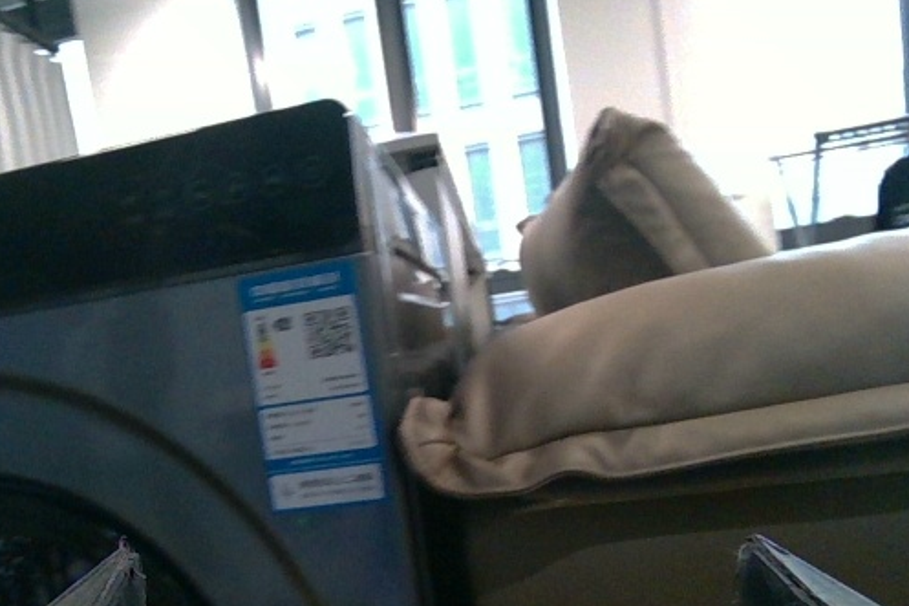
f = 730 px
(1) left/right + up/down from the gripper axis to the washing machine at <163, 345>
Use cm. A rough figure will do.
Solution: Left: 12 cm / down: 11 cm.
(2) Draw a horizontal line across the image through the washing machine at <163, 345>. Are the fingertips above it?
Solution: No.
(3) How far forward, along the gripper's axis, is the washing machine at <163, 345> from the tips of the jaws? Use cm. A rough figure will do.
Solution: 30 cm.
